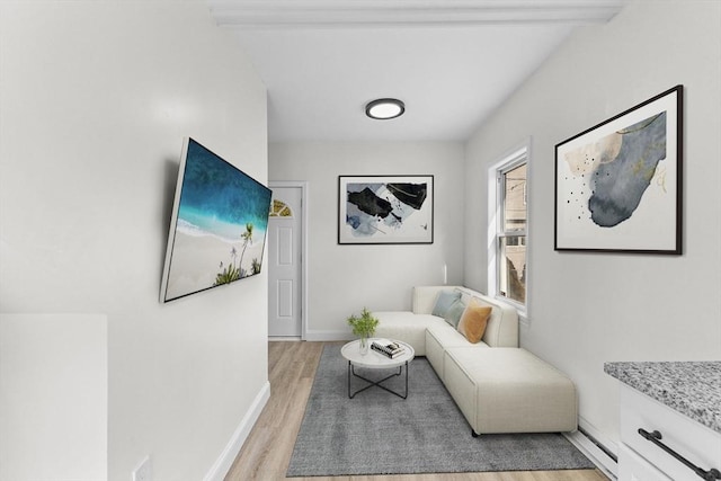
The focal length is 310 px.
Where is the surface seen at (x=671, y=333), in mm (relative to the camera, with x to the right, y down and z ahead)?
(1363, 409, 1374)

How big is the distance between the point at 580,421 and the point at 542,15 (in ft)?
7.83

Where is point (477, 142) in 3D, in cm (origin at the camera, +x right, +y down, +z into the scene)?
(137, -115, 369)

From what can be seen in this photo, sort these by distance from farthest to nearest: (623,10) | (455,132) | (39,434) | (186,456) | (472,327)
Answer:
(455,132) → (472,327) → (623,10) → (186,456) → (39,434)

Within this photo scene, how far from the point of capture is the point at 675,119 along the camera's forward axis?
1.33 m

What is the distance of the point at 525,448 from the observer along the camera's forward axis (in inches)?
75.6

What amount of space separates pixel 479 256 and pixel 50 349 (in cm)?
358

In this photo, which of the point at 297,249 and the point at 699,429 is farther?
the point at 297,249

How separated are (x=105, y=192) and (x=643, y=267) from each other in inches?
87.1

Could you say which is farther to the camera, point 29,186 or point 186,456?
point 186,456

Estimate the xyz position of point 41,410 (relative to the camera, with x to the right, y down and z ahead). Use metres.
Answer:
(-0.67, 0.36, 0.66)

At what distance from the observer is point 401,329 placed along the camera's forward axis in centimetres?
337

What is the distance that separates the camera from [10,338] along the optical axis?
63cm

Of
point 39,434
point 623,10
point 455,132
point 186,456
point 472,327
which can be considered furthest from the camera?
point 455,132

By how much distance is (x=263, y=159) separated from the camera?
8.04 feet

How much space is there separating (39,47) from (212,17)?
3.75 ft

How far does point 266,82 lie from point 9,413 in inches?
98.0

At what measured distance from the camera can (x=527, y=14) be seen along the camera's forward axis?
1659 mm

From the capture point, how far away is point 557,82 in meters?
2.15

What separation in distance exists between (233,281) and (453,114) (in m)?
2.67

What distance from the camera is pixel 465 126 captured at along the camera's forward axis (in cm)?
355

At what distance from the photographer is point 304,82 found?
2.54m

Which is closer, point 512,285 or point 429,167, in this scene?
point 512,285
